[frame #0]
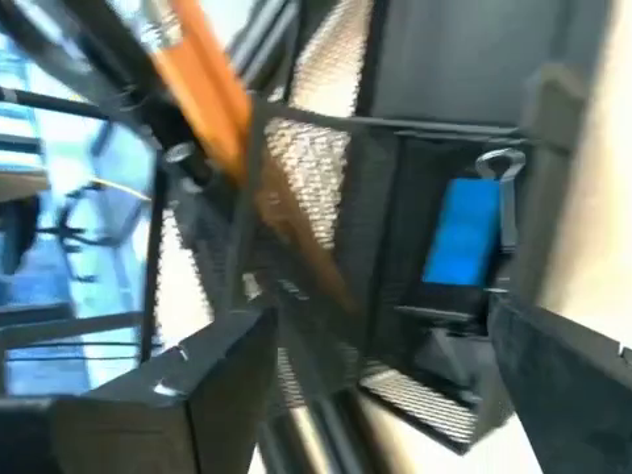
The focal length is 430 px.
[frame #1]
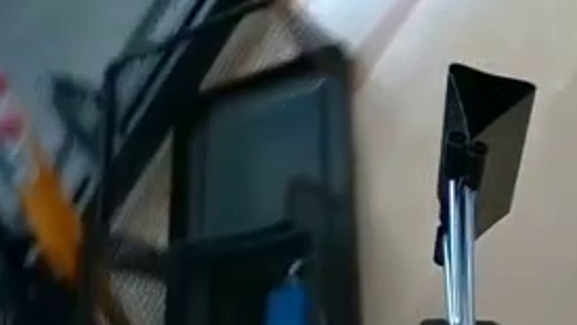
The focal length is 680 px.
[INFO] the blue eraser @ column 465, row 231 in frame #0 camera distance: 0.154 metres
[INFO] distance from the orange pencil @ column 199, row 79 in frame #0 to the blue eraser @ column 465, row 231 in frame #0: 0.104 metres
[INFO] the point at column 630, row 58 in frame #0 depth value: 0.130 metres
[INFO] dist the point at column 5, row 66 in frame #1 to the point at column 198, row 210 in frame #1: 2.119 metres
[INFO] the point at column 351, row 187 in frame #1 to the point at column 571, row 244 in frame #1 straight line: 0.103 metres
